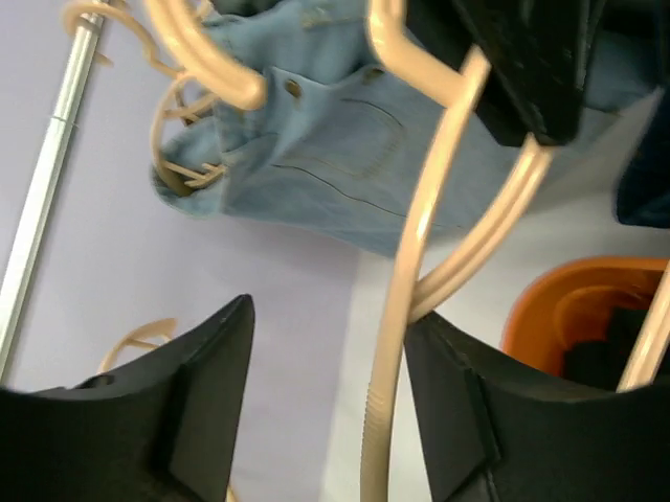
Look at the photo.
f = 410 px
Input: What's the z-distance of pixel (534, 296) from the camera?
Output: Its depth is about 13.2 inches.
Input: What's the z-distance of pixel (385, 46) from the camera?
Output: Its depth is about 4.4 inches.
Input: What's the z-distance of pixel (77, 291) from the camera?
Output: Its depth is about 21.0 inches.
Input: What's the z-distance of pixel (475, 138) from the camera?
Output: Its depth is about 15.5 inches.
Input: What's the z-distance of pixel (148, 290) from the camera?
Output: Its depth is about 23.0 inches.
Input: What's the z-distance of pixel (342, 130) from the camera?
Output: Its depth is about 16.0 inches.
